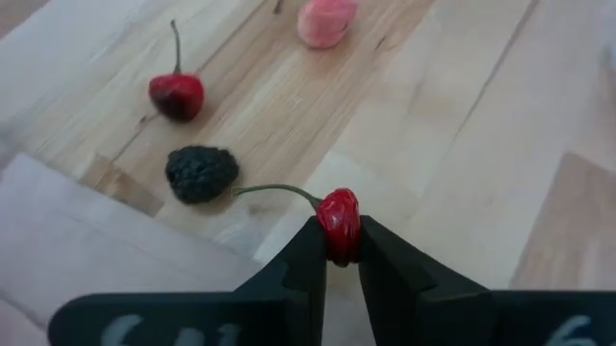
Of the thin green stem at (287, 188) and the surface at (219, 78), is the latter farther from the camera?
yes

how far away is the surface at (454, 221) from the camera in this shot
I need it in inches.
4.9

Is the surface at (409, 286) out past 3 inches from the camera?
no

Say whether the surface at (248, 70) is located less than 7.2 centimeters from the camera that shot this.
no

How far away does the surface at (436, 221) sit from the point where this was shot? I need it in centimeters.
12.4

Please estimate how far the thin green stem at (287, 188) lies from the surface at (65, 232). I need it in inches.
3.5

